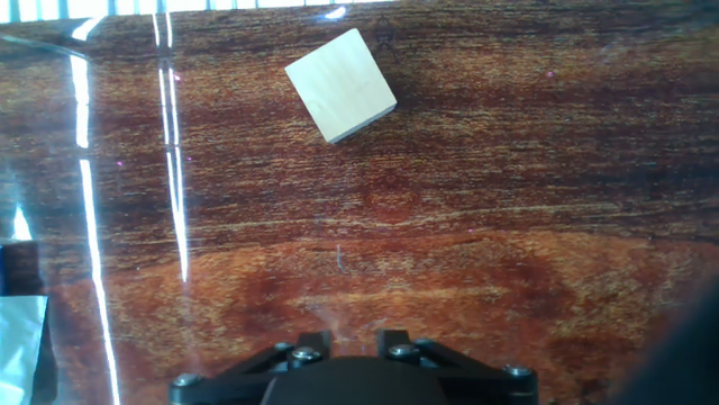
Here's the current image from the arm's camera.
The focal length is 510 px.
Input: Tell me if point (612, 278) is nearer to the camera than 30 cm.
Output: No.
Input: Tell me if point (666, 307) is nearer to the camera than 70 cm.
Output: Yes.
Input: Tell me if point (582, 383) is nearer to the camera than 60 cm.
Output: Yes.
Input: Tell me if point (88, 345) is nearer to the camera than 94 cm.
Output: Yes.
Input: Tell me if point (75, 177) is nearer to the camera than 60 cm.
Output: Yes.
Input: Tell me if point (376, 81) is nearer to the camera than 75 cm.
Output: Yes.
